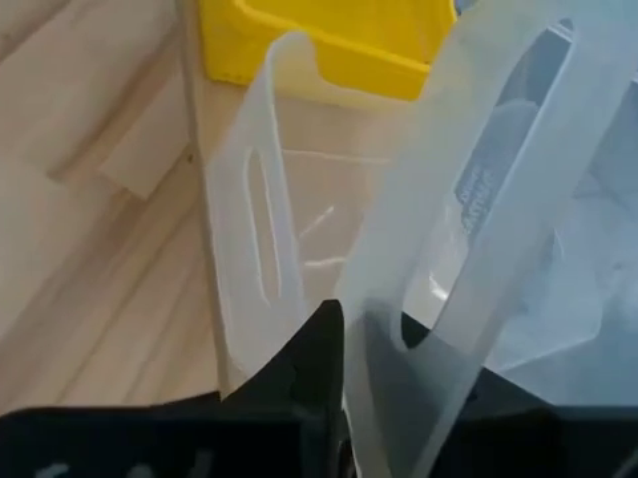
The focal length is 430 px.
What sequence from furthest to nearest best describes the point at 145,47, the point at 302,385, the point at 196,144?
1. the point at 145,47
2. the point at 196,144
3. the point at 302,385

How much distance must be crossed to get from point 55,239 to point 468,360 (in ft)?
1.021

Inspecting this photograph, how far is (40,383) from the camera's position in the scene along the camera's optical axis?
27.3 cm

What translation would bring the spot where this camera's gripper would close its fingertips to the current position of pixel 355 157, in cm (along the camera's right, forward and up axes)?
(1.3, 16.8, 7.2)

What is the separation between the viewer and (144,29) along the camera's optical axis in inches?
15.00

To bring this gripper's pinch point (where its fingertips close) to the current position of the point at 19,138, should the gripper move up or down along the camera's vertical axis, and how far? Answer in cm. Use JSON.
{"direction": "up", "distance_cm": 9.1}

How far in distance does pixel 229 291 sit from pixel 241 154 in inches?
2.47

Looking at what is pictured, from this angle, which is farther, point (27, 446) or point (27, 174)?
point (27, 174)

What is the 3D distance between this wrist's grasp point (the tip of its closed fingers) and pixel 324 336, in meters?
0.029

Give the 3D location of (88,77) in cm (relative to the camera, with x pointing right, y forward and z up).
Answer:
(-18.4, 34.2, 12.9)

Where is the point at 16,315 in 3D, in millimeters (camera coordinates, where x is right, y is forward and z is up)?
(-196, 275, -50)

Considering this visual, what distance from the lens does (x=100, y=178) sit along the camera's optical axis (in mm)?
327

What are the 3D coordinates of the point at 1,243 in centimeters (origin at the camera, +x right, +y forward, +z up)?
(-20.9, 28.0, -0.3)

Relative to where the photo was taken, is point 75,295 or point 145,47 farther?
point 145,47

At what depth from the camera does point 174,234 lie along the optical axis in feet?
1.144

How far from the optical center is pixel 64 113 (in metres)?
0.324

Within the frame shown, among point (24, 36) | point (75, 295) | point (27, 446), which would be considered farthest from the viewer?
point (24, 36)

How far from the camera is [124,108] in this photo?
1.155 ft

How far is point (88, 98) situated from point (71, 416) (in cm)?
36.6

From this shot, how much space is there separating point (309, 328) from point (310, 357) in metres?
0.014

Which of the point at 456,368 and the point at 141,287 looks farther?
the point at 141,287

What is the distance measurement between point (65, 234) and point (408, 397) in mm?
302

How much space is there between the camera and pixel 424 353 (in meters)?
0.074

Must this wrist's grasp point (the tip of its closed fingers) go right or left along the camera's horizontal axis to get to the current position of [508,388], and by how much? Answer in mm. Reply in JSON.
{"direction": "right", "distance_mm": 17}

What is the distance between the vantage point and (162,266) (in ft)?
1.104

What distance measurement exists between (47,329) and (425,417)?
293mm

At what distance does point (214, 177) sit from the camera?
20.8cm
